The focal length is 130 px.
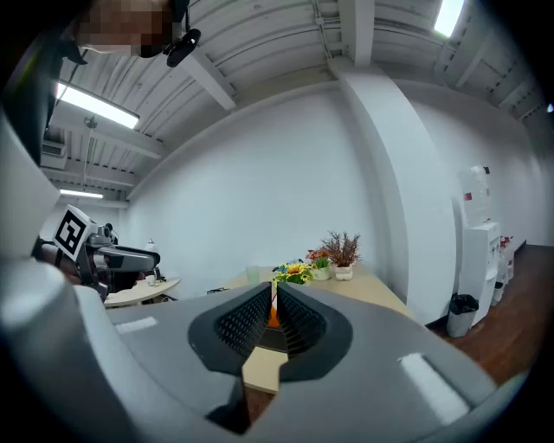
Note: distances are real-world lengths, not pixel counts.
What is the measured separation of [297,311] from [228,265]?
147.0 cm

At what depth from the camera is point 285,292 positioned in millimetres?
92

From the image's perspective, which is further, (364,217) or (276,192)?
(276,192)

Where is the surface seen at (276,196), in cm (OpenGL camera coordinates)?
(-1.2, 22.3, -121.0)

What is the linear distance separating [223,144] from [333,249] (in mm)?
1636

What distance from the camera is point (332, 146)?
41.94 inches

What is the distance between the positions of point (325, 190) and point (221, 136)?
56.68 inches

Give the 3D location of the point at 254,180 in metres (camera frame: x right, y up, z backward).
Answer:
(-0.231, 0.406, -1.276)

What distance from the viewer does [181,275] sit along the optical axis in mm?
1623

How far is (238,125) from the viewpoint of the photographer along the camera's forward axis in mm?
1349

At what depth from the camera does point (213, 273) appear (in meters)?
1.431

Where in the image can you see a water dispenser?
[478, 234]

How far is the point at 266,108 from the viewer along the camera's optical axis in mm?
1253

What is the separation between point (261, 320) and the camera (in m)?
0.092

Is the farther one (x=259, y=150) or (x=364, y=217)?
(x=259, y=150)

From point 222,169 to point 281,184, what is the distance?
75.2cm

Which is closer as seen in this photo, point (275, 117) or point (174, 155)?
point (275, 117)

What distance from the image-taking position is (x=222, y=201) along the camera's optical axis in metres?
1.392
